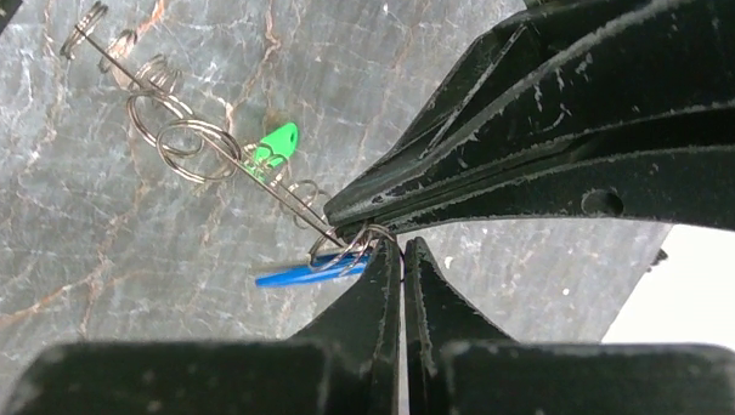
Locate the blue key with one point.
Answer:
(310, 272)

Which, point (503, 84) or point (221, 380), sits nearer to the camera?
point (221, 380)

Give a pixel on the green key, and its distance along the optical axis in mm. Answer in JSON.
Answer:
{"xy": [280, 146], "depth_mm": 346}

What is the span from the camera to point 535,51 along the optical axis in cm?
14.1

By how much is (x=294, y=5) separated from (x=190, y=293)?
0.641ft

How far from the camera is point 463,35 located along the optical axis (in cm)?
38.7

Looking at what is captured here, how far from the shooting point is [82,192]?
0.980 ft

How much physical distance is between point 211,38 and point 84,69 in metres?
0.067

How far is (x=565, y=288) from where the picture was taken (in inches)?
23.22

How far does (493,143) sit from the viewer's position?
12.1 cm

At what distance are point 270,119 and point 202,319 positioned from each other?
0.144 meters

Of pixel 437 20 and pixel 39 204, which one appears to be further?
pixel 437 20

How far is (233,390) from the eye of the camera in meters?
0.033

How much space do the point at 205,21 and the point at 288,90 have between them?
6.3 centimetres

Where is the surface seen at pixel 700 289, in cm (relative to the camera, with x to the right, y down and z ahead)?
(43.4, 10.7, 65.3)

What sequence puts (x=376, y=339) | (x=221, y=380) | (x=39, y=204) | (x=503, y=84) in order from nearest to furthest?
(x=221, y=380), (x=376, y=339), (x=503, y=84), (x=39, y=204)

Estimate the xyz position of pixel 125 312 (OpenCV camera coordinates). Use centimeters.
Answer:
(-14.8, 6.4, 33.7)

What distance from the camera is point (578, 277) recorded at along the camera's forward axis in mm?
596

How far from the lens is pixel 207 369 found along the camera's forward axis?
3.4 cm
